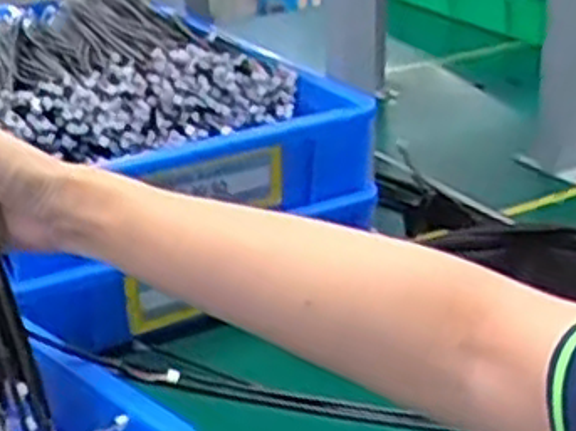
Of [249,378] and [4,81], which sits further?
[4,81]

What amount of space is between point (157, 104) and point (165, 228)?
29.2 centimetres

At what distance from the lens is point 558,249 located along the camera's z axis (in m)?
0.621

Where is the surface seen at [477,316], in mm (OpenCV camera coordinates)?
(76, 40, 387)

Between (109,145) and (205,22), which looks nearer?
(109,145)

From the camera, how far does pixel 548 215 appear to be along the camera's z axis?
0.959 m

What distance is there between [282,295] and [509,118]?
28.38 inches

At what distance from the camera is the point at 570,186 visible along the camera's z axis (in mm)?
936

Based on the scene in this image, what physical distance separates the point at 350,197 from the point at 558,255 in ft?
0.526

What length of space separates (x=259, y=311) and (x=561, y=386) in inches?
5.66

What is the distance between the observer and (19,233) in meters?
0.459

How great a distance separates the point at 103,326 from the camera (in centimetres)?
64.8

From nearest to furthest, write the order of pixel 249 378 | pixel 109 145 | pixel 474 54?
pixel 249 378 < pixel 109 145 < pixel 474 54

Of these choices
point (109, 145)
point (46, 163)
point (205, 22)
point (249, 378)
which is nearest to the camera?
point (46, 163)

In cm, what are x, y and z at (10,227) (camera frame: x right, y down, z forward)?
(-13.7, 0.6, 45.8)

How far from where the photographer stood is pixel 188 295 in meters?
0.443

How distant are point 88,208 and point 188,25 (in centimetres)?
49.9

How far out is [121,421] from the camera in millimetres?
469

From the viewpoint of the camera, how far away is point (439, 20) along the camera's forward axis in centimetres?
154.8

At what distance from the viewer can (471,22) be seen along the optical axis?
150.2cm

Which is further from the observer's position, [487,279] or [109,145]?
[109,145]

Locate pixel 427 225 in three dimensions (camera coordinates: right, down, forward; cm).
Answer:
(11.4, 0.8, 78.8)

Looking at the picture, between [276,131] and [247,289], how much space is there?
0.785 ft
